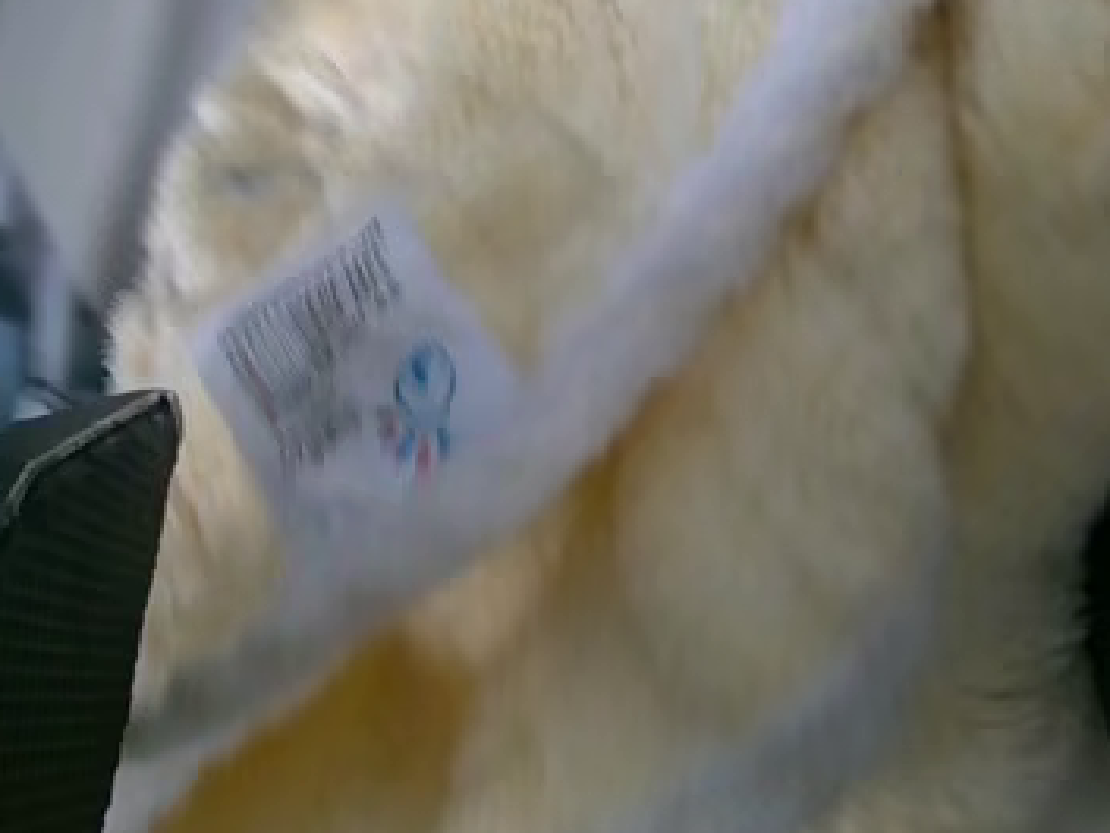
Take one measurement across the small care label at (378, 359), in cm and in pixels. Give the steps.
Physical span ≈ 2.3 cm
Edge pixels: (242, 447), (467, 303)
Apparent span = √((467 - 242)² + (447 - 303)²) = 267 px
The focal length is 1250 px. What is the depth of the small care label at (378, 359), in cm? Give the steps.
Distance from the camera = focal length × physical span / apparent span = 1250 × 2.3 / 267 = 10.8 cm
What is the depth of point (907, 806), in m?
0.084
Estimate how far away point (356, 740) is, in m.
0.088
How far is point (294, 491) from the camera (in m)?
0.102
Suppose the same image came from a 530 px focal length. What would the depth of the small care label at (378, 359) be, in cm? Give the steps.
Distance from the camera = focal length × physical span / apparent span = 530 × 2.3 / 267 = 4.6 cm
